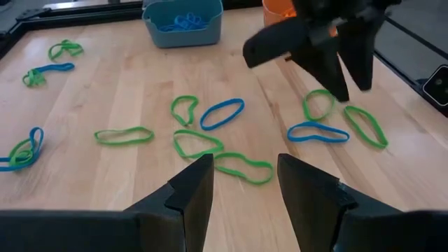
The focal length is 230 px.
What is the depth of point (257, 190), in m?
0.247
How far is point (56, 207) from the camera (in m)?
0.241
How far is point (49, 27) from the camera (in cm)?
54.7
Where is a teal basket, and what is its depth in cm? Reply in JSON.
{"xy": [161, 12], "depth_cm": 49.0}
